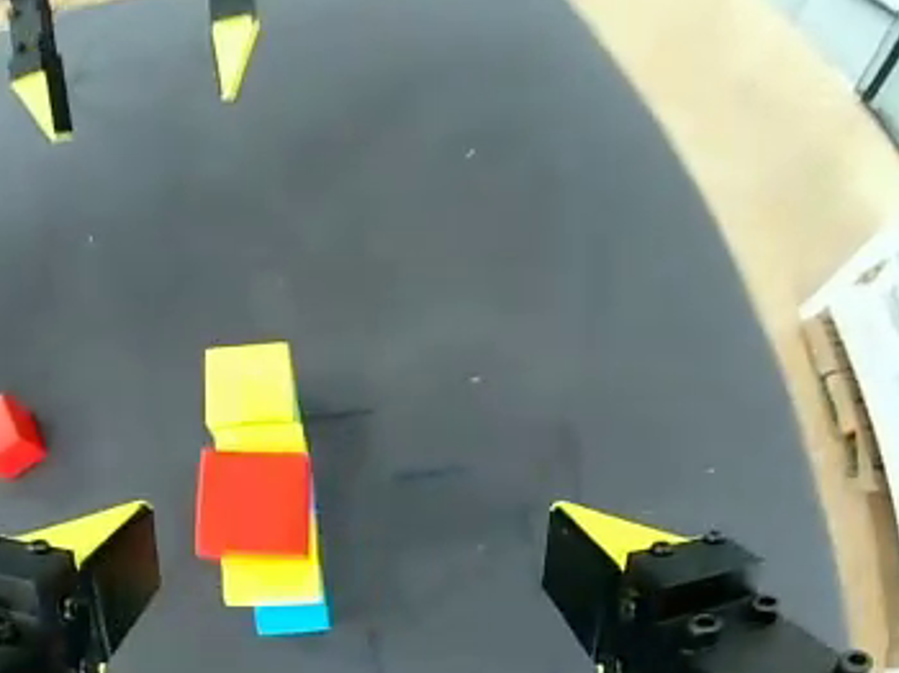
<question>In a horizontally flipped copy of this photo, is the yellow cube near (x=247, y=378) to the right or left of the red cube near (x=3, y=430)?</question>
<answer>Left</answer>
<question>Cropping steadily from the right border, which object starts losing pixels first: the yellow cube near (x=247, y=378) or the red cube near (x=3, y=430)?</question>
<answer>The yellow cube</answer>
